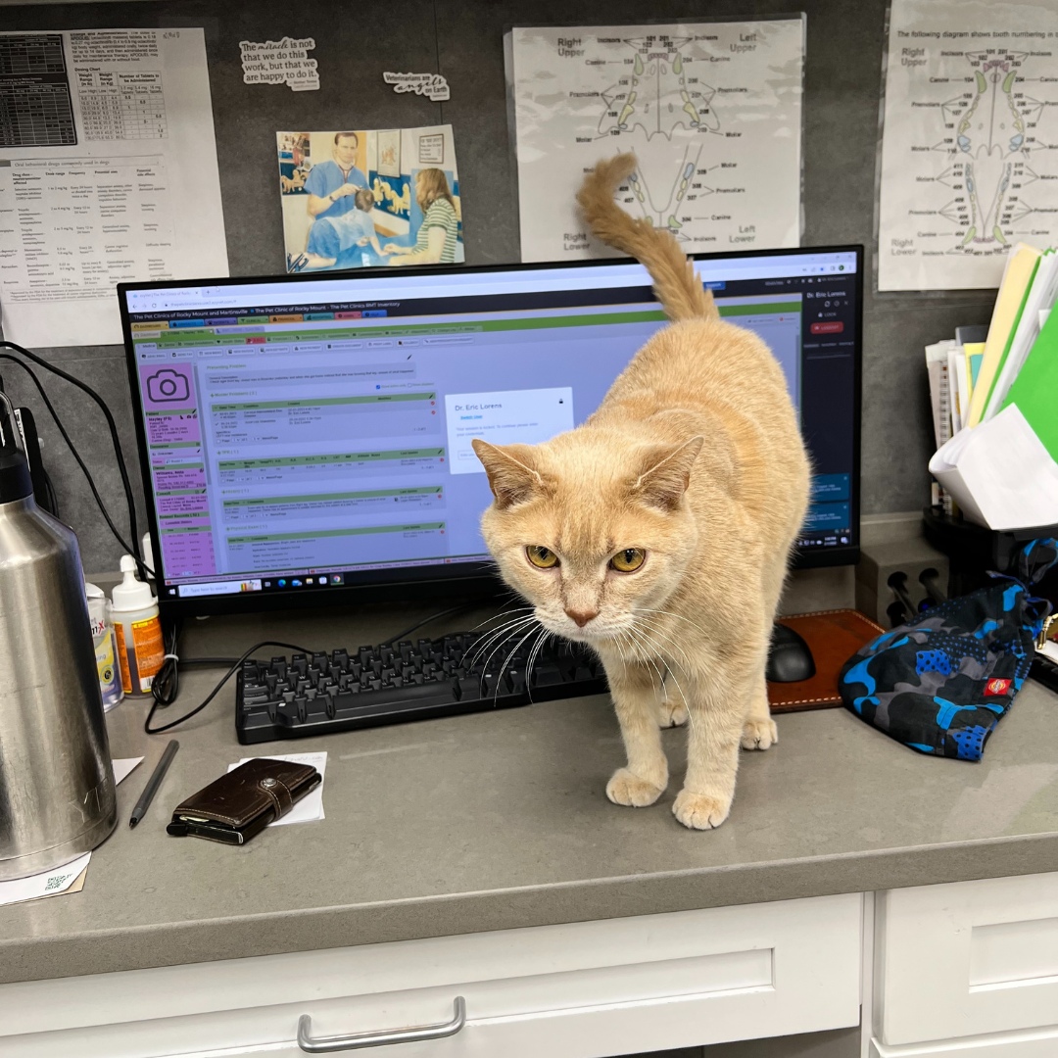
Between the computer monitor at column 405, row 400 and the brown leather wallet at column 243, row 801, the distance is 0.324 meters.
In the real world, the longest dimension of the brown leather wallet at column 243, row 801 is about 0.099 meters.
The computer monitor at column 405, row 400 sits 1.037 meters from the camera.
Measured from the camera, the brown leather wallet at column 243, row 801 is 0.871 meters away.
